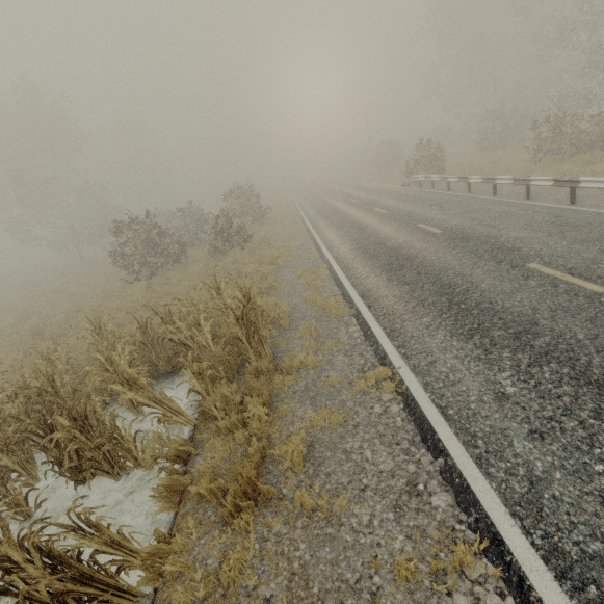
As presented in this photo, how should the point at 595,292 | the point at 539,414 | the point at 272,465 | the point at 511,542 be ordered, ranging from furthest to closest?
the point at 595,292
the point at 272,465
the point at 539,414
the point at 511,542

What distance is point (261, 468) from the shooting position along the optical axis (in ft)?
14.1

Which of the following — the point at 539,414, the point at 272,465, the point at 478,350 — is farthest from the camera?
the point at 478,350

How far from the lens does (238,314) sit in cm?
648

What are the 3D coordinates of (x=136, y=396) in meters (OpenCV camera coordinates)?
(-2.79, 1.59, 5.56)

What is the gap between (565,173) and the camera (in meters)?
13.8

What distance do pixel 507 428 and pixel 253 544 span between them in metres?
3.14

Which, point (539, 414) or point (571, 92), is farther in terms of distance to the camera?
point (571, 92)

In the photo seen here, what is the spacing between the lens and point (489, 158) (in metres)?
24.9

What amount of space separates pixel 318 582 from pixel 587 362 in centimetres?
419

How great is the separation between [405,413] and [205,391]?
3.17 meters

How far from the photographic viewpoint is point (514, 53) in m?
32.9

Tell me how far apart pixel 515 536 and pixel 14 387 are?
8.15 m

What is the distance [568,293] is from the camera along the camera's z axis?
5929 millimetres

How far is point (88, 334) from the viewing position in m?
8.00

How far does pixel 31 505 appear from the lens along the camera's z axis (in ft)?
18.6

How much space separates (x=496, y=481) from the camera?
3.45m

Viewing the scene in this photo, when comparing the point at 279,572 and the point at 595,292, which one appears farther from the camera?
the point at 595,292

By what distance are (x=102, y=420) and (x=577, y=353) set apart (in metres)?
6.86

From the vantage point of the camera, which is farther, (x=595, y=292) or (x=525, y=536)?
(x=595, y=292)
